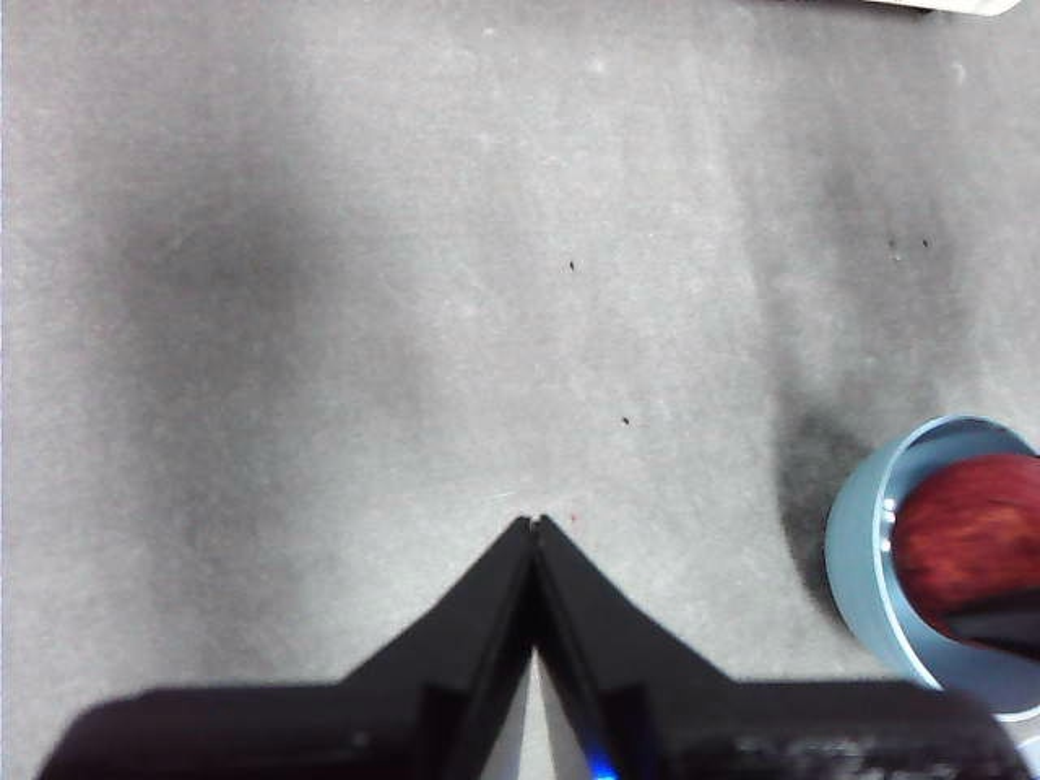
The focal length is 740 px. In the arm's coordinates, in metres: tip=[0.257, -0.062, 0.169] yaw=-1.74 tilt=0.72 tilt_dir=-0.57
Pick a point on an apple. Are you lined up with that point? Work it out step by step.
Apple: at (966, 532)
Going straight down, the gripper lands at: (393, 594)
Offset right in the image ≈ 0.203 m
Offset up in the image ≈ 0.022 m
Image right, in the arm's axes = (cos(yaw), sin(yaw)) = (cos(-1.74), sin(-1.74)) = (-0.168, -0.986)
Image up, in the arm's axes = (-sin(yaw), cos(yaw)) = (0.986, -0.168)
Move = offset right × image right + offset up × image up = 0.203 × (-0.168, -0.986) + 0.022 × (0.986, -0.168) = (-0.012, -0.204) m
Target = tip + move = (0.257, -0.062) + (-0.012, -0.204) = (0.245, -0.266) m
Distance to move = √((-0.012)² + (-0.204)²) = 0.204 m
Lined up (within 0.02 m)? 0.204 ≥ 0.02, so no
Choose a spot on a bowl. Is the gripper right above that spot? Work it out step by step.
Bowl: at (875, 608)
Going straight down, the gripper lands at: (393, 594)
Offset right in the image ≈ 0.175 m
Offset up in the image ≈ -0.006 m
Image right, in the arm's axes = (cos(yaw), sin(yaw)) = (cos(-1.74), sin(-1.74)) = (-0.168, -0.986)
Image up, in the arm's axes = (-sin(yaw), cos(yaw)) = (0.986, -0.168)
Move = offset right × image right + offset up × image up = 0.175 × (-0.168, -0.986) + (-0.006) × (0.986, -0.168) = (-0.035, -0.172) m
Target = tip + move = (0.257, -0.062) + (-0.035, -0.172) = (0.222, -0.234) m
Distance to move = √((-0.035)² + (-0.172)²) = 0.176 m
Lined up (within 0.02 m)? 0.176 ≥ 0.02, so no
